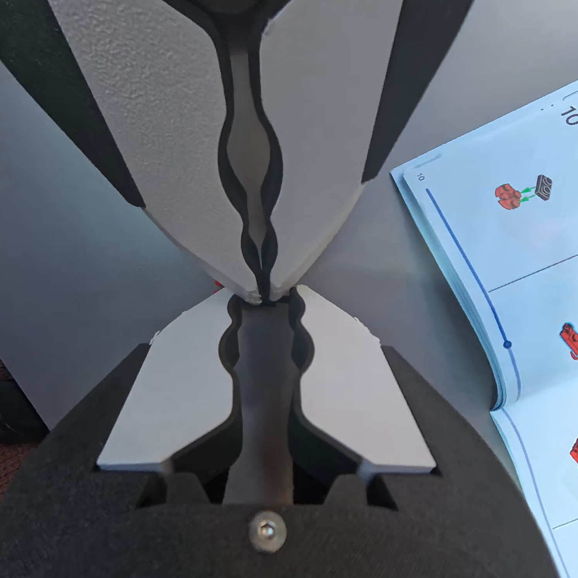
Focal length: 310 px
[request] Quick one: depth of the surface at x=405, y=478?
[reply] 6 centimeters
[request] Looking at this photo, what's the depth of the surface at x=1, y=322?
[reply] 14 centimeters
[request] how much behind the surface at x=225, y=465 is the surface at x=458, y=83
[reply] 9 centimeters
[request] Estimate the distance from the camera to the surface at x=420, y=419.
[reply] 7 centimeters
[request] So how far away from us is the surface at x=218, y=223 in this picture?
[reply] 9 centimeters
